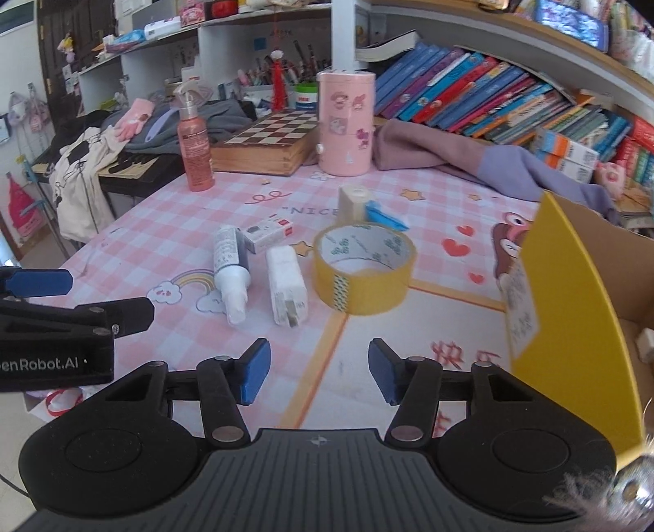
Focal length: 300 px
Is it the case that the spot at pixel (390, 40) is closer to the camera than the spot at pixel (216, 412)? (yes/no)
No
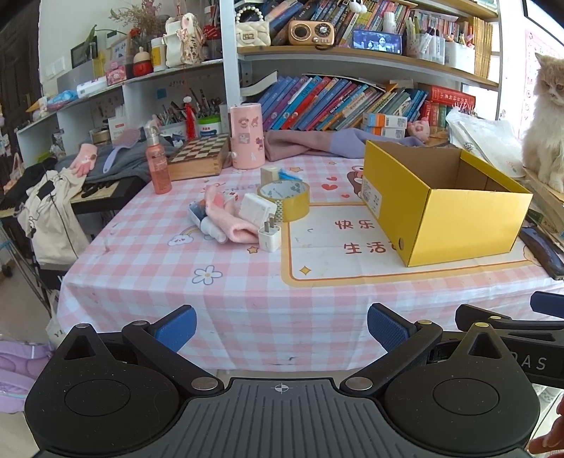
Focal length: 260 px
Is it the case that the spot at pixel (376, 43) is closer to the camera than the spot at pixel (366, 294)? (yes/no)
No
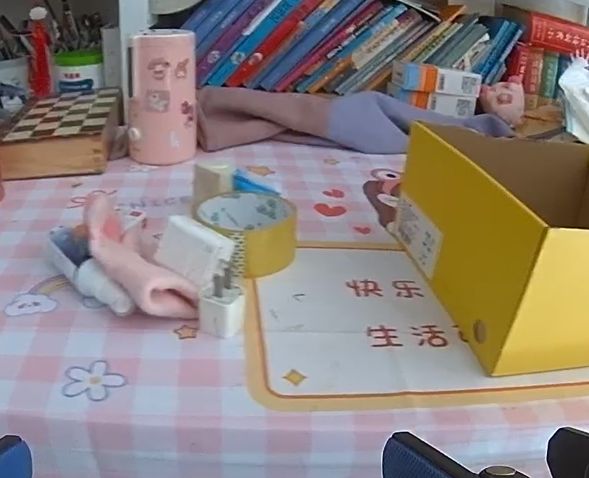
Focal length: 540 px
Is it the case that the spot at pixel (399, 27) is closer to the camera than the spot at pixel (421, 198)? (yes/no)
No
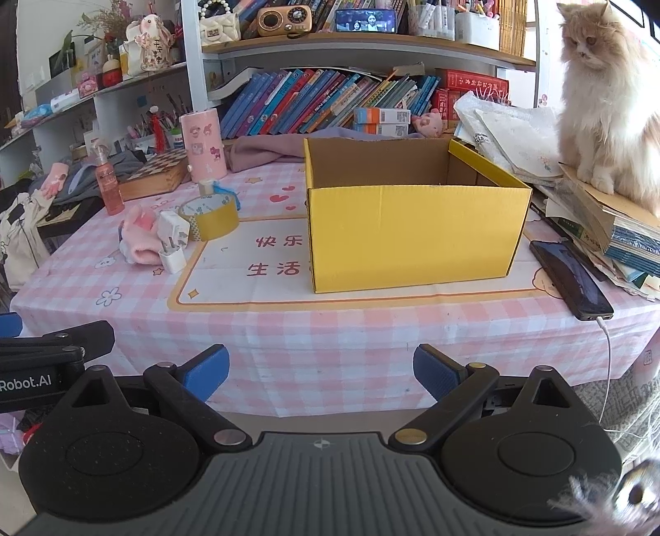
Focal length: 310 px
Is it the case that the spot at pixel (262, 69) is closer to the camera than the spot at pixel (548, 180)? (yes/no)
No
